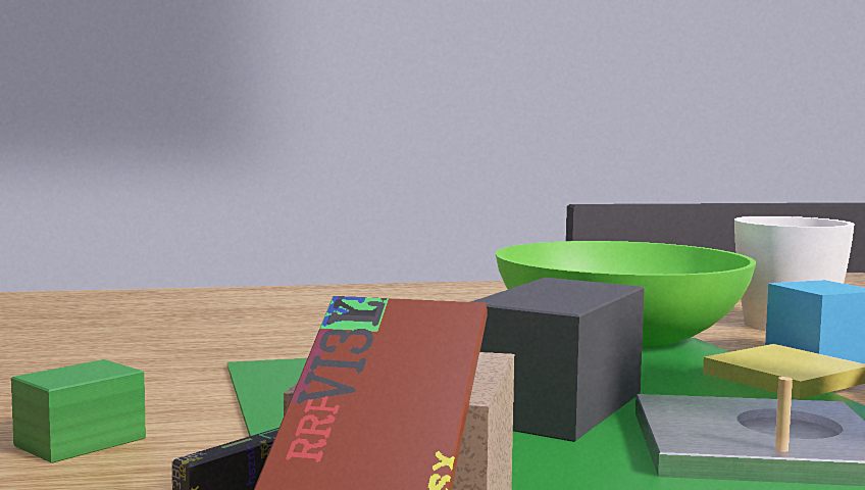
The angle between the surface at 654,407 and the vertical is 90 deg.
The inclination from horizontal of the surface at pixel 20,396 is 90 deg.
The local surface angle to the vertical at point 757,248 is 6 deg.
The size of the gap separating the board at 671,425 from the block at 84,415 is 8 inches.
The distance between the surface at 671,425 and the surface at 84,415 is 9 inches.
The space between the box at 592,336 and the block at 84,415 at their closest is 5 inches.
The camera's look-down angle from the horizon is 7 deg.
